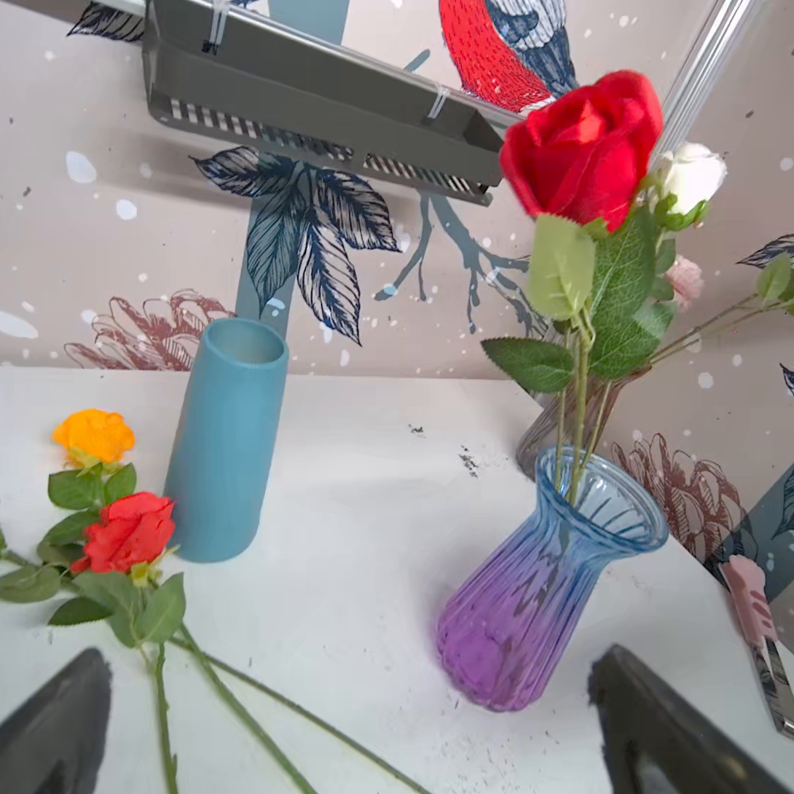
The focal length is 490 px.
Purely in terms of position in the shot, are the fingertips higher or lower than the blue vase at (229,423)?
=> lower
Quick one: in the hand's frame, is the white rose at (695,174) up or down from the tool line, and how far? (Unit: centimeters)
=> up 5.7 cm
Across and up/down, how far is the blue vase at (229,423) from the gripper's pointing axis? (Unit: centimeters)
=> left 9.3 cm, then down 11.4 cm
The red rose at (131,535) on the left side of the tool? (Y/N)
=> Y
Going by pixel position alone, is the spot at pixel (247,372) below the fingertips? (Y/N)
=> N
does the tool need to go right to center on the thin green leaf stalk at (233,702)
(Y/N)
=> N
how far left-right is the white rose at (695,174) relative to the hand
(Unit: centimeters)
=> right 27.3 cm
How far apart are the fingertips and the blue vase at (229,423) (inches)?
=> 12.6 in
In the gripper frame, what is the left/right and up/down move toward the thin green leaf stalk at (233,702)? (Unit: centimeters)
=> left 8.8 cm, then down 29.2 cm
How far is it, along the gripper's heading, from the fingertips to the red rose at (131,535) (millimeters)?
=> 247 mm
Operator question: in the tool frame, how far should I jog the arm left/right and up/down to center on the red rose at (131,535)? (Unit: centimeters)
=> left 17.3 cm, then down 18.9 cm
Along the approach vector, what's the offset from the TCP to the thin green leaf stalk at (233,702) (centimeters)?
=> 18.3 cm
